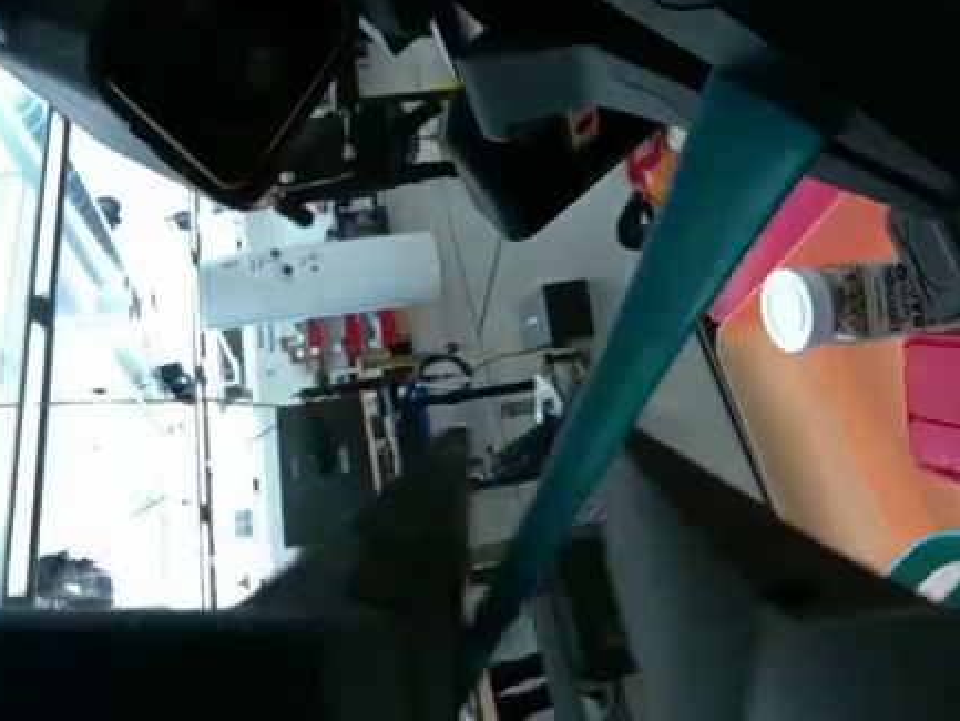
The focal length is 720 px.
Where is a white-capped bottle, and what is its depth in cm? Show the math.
Pixel: (797, 311)
Endpoints: (838, 264), (851, 342)
Size in the image = sqrt((851 - 838)**2 + (342 - 264)**2) = 79 px
Real size ~ 4.1 cm
Depth = focal length * real size / size in the image = 720 * 4.1 / 79 = 37.4 cm
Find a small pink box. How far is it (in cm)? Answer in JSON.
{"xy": [954, 402], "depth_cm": 31.0}
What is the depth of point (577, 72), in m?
0.116
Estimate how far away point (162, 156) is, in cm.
11.4
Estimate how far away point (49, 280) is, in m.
4.173
